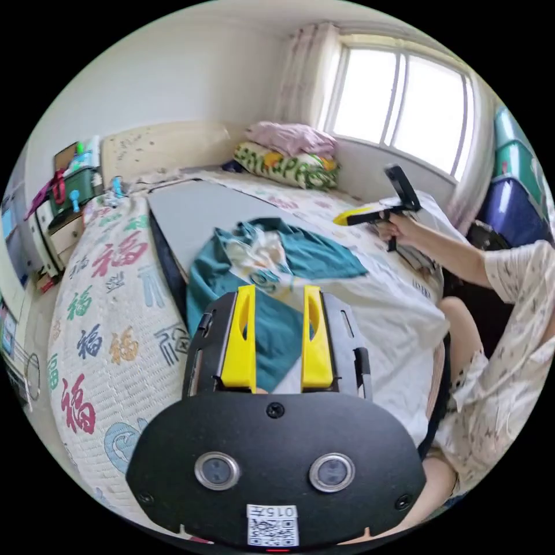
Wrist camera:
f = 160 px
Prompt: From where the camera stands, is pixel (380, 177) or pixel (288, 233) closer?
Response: Pixel (288, 233)

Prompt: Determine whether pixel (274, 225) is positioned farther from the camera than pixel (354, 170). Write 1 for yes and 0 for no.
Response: 0

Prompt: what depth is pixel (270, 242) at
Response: 64.3 centimeters

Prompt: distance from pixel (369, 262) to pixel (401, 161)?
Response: 185.2 centimeters

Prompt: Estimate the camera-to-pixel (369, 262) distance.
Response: 66.9 centimeters

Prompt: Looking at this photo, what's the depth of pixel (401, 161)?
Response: 128.3 centimeters

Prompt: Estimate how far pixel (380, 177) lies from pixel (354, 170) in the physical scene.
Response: 39.2 centimeters

